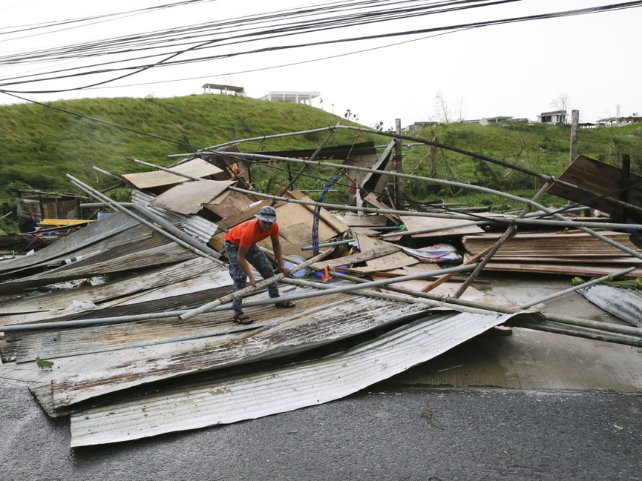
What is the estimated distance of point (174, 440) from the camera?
3451mm

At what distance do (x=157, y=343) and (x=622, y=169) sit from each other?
290 inches

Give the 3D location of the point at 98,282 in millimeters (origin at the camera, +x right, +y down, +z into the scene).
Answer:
(-3704, 692, 7584)

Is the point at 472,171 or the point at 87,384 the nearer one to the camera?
the point at 87,384

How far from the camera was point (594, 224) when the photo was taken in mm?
4416

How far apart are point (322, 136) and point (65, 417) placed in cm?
2152

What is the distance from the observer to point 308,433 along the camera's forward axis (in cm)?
354

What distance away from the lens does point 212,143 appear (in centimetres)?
2187

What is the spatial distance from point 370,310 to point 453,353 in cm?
96

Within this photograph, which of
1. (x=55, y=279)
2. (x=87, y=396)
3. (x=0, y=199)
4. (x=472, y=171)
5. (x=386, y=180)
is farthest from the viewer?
(x=472, y=171)

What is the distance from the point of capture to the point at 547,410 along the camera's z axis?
148 inches

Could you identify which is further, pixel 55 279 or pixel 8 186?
pixel 8 186

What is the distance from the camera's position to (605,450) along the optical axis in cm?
328

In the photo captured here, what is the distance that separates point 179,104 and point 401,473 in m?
25.3

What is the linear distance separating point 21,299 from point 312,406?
5.30 meters

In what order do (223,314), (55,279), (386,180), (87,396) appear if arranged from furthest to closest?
(386,180), (55,279), (223,314), (87,396)

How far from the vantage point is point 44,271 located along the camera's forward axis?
25.6ft

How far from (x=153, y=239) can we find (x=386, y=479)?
595cm

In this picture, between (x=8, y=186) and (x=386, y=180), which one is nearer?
(x=386, y=180)

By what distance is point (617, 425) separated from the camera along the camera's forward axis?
354cm

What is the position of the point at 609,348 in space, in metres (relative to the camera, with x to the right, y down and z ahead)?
(2.90, 1.09, 4.76)

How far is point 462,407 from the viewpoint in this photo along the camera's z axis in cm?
384

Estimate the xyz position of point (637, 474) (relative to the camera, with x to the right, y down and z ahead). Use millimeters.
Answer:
(2016, 1497, 3026)
